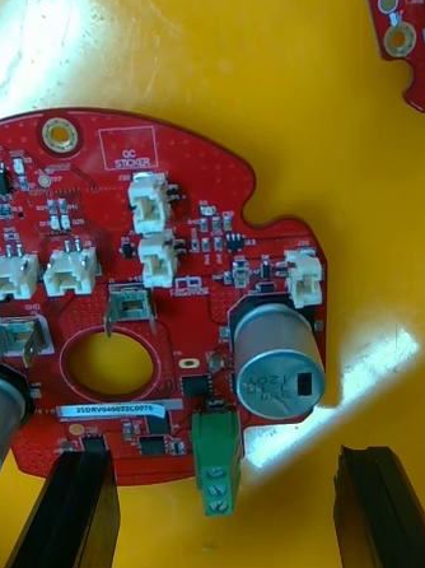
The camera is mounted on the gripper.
depth from camera for the spot at pixel (229, 226)
=> approx. 92 millimeters
distance camera the spot at pixel (174, 142)
=> approx. 84 millimeters
Estimate how far the spot at pixel (197, 515) lies from the spot at pixel (174, 142) in the physical scene.
=> approx. 99 millimeters
